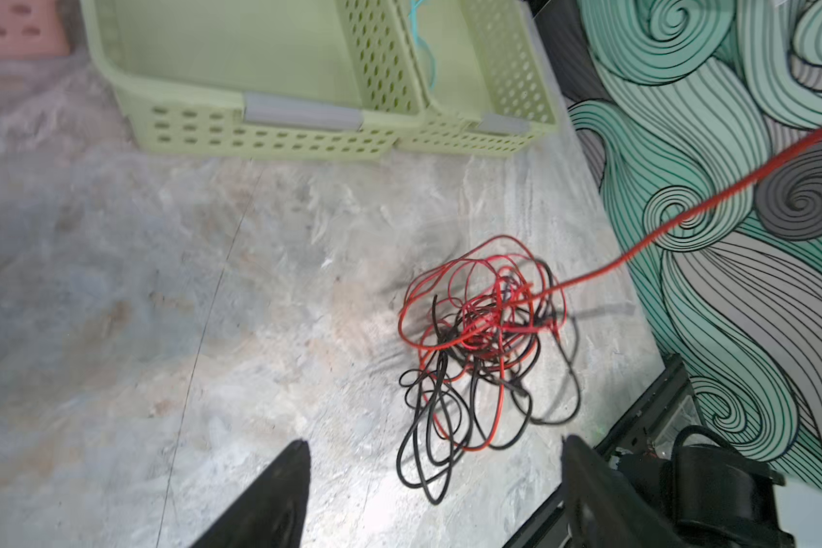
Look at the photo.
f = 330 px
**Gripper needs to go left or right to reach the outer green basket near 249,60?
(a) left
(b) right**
a

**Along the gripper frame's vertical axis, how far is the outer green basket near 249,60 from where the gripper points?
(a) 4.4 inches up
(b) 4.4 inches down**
a

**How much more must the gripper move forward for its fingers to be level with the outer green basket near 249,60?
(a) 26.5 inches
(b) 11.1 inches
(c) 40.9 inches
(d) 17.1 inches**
b

